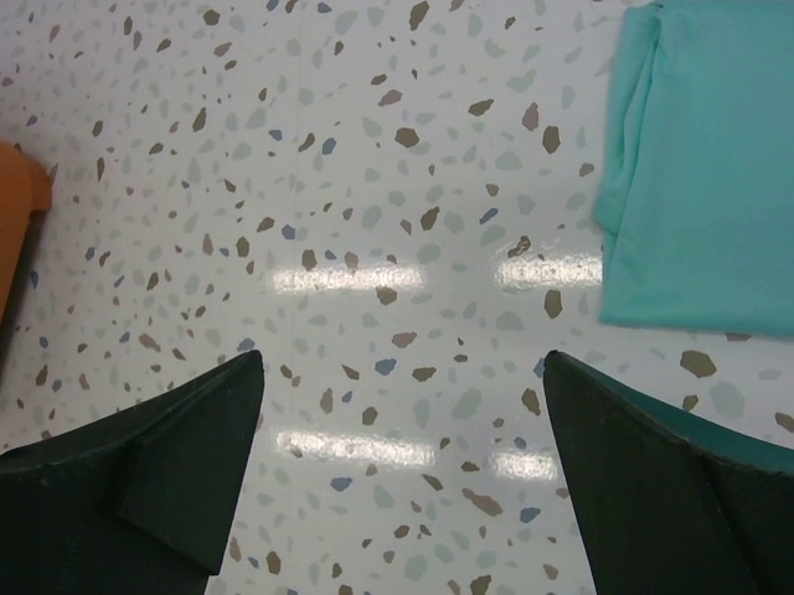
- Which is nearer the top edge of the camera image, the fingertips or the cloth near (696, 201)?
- The cloth near (696, 201)
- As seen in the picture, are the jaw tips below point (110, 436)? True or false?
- False
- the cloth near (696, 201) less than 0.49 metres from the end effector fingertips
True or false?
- True
